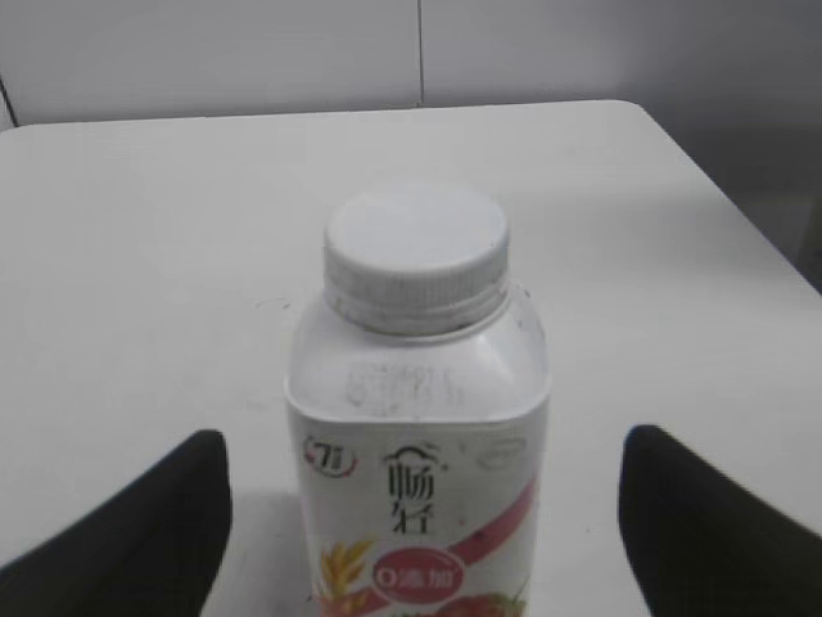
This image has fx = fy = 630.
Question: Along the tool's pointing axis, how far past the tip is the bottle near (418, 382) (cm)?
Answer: ~1.0 cm.

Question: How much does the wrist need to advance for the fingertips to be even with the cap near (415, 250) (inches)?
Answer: ~0.7 in.

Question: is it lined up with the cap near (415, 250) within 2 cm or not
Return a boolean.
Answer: False

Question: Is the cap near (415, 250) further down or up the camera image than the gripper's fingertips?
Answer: Up.

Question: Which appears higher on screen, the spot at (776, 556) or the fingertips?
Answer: The fingertips.

